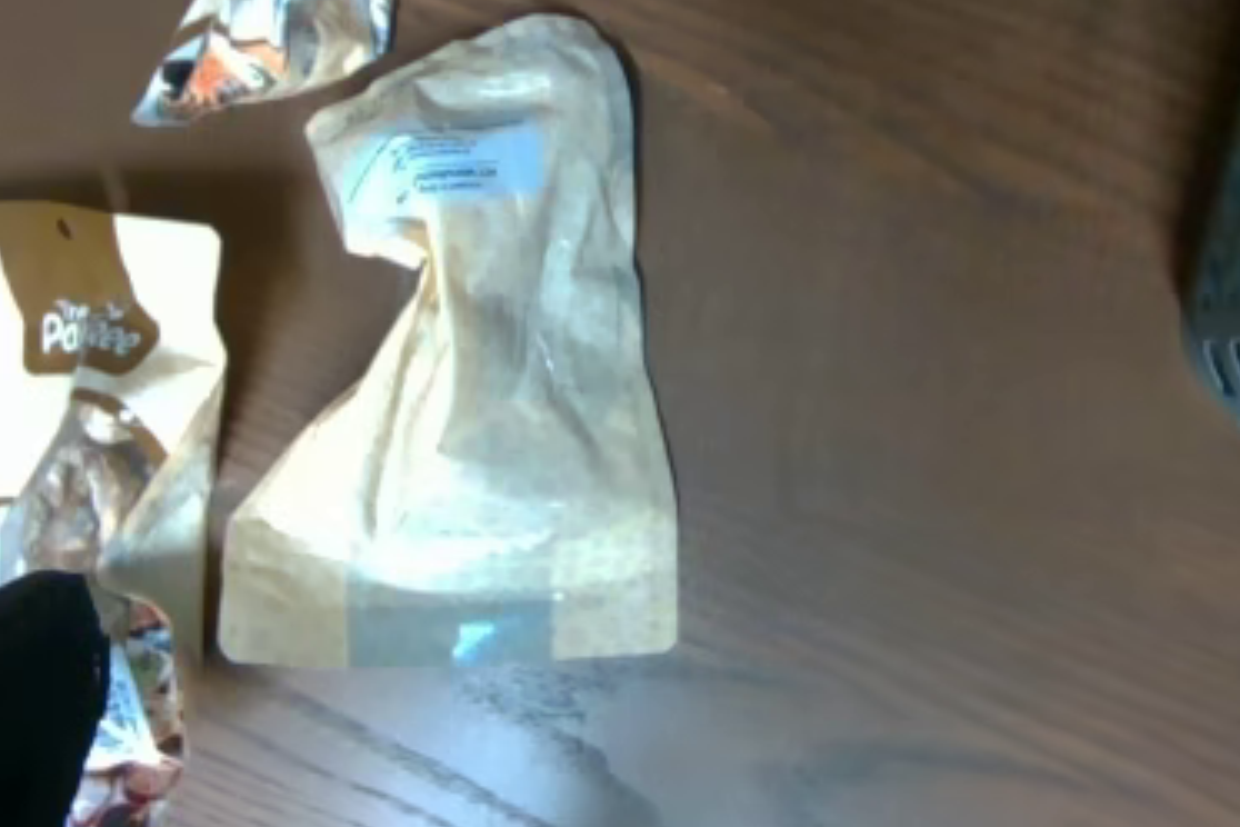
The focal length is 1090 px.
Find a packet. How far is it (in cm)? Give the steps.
Pixel: (451, 535)
Edges: (448, 48), (448, 661)
Size in pixels = 661 - 48 = 613 px
Real size ≈ 21.0 cm
Depth = focal length · real size / size in pixels = 1090 · 21.0 / 613 = 37.3 cm
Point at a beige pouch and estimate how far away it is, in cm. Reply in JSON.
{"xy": [71, 351], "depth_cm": 39.2}
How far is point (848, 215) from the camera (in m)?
0.391
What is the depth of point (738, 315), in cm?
39.0
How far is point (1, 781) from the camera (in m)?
0.086
